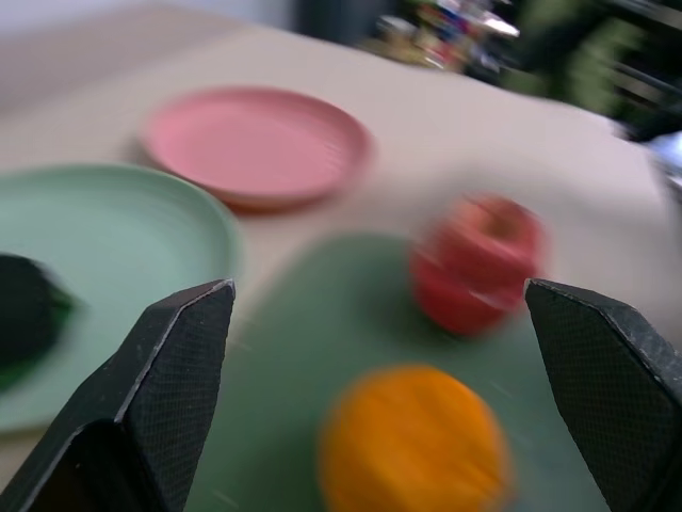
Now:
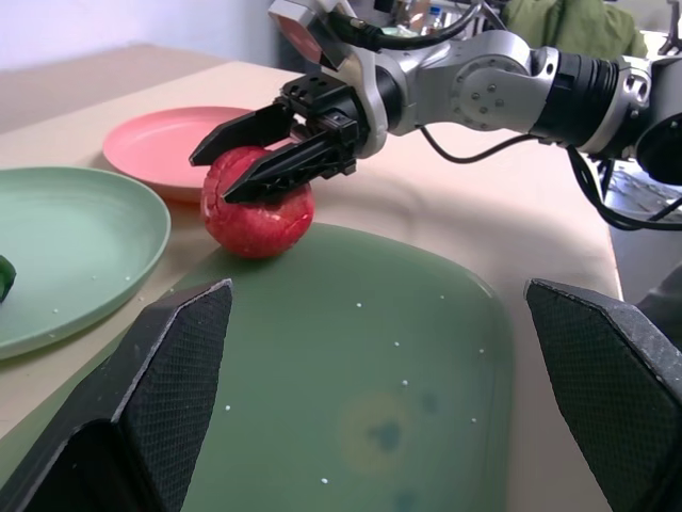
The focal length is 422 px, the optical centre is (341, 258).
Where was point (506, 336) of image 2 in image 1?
hidden
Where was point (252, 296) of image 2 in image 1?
[337, 330]
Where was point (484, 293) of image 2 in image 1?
hidden
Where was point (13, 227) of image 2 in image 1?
[61, 240]
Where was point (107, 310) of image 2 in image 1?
hidden
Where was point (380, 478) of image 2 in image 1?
out of view
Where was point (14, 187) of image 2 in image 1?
[56, 190]
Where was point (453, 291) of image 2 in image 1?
hidden
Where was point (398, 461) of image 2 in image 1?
out of view
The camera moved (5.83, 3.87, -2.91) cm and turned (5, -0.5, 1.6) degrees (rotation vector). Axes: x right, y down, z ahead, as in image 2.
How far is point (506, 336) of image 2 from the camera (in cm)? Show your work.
In image 1: hidden, so can't triangulate
Depth by eye ≈ 26.3 cm
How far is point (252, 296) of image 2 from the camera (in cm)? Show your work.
In image 1: (337, 330)
Lens distortion: small
Without the rotation = (337, 330) rotated by (-5, 0.5, -1.6) degrees = (343, 369)
Shift in x = 343 - 252 = 91 px
Pixels from centre = 343 - 341 = 2 px
Depth = (focal length · move right - pixels from centre · move ahead) / shift = (422 · 5.83 - 2 · (-2.91)) / 91 = (2460.26 - (-5.82)) / 91 = 2466.08 / 91 = 27.1 cm
